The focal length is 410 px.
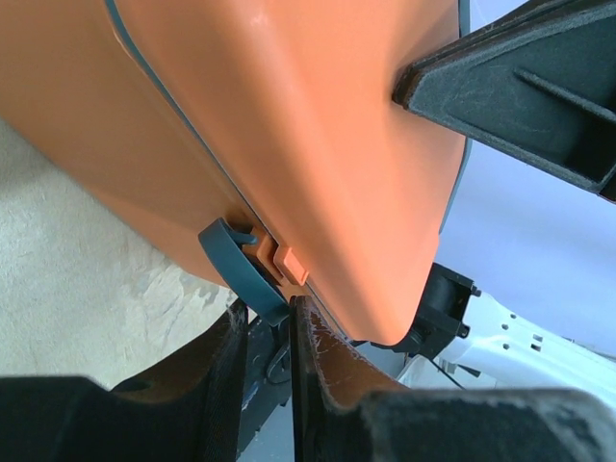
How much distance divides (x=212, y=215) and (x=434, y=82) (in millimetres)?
87

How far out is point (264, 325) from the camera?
1.260 feet

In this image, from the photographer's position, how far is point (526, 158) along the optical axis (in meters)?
0.15

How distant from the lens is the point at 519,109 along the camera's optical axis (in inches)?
5.50

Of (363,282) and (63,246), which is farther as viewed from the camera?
(63,246)

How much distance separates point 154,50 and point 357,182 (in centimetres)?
6.4

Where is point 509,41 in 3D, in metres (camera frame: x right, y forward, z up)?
(0.060, 0.125, 0.057)

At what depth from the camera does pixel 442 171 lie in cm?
20.4

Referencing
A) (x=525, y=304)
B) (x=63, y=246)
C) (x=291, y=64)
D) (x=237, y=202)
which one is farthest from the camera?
(x=525, y=304)

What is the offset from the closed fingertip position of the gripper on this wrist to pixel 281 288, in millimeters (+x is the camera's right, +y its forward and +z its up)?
(1, 13, 4)

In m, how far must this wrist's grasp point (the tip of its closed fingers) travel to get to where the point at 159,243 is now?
0.11

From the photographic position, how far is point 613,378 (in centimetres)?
36.2

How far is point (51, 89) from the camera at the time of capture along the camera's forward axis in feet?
0.39

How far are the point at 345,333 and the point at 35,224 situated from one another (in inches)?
6.22

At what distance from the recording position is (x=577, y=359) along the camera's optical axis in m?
0.37

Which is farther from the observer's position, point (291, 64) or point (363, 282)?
point (363, 282)

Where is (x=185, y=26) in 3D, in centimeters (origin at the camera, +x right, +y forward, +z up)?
(-2.2, 7.4, 3.7)

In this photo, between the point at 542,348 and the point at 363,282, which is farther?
the point at 542,348

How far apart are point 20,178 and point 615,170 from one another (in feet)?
0.79

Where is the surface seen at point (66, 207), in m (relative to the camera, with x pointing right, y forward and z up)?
(-0.122, 0.204, 0.012)

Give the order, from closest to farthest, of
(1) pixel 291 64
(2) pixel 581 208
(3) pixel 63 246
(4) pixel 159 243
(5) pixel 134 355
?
1. (1) pixel 291 64
2. (3) pixel 63 246
3. (4) pixel 159 243
4. (5) pixel 134 355
5. (2) pixel 581 208

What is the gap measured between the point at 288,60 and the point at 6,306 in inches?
7.33

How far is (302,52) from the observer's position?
86 mm

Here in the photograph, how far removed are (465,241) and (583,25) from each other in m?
0.59

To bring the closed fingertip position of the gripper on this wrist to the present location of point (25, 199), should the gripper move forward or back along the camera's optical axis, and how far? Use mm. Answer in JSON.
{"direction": "forward", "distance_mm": 38}

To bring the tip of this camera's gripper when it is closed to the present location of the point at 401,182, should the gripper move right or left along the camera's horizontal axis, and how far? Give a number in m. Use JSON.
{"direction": "right", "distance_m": 0.046}

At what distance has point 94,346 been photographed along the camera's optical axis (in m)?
0.23
